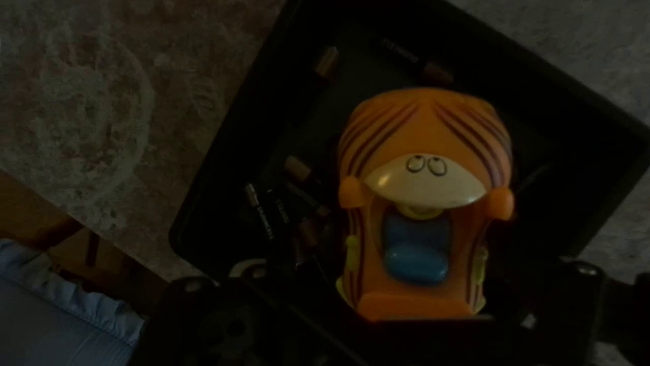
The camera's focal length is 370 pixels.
Q1. Find the depth of the car at (x=426, y=134). (Unit: inches) Digits only.
A1. 6.3

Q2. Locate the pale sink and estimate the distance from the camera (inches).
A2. pale sink not visible

Q3. What's the range from the camera to the black box at (x=228, y=148)? (Unit: inches) Digits only.
A3. 7.5

Q4. how far away is the surface at (x=6, y=116) from the camera in this shot
(Unit: inches) Digits only.
A4. 10.2

